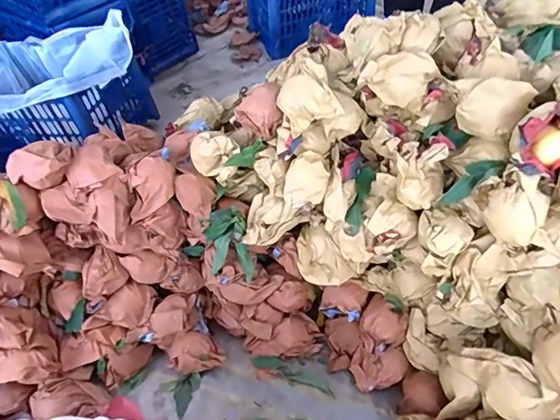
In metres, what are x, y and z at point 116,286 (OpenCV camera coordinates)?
(-0.288, 0.135, 0.716)

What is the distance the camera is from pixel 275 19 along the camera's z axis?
4.701 ft

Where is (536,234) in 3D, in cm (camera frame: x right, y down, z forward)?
(31.7, 3.1, 50.4)

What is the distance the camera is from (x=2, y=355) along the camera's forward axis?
0.67m

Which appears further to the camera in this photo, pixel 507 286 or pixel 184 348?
pixel 184 348

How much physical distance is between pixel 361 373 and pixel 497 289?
0.876 feet

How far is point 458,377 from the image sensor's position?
0.57 meters

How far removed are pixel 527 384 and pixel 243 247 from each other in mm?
431

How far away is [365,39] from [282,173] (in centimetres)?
23.4

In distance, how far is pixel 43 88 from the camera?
0.91 metres

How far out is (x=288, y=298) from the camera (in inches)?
27.95

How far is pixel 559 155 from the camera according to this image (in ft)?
1.61

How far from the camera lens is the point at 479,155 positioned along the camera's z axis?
1.774 feet

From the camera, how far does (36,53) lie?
4.007ft

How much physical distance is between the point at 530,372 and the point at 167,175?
0.59m

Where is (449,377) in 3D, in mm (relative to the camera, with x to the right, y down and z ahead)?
(244, 241, 584)

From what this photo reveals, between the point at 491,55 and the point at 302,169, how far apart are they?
304mm

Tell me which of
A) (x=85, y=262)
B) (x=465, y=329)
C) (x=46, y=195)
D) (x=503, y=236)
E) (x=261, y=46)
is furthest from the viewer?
(x=261, y=46)

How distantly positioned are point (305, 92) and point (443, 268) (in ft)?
1.06

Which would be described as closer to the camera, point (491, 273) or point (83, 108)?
point (491, 273)

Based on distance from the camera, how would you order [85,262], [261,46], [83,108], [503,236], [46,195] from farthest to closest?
1. [261,46]
2. [83,108]
3. [85,262]
4. [46,195]
5. [503,236]

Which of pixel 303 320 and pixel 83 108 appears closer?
pixel 303 320

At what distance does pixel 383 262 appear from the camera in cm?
69.5
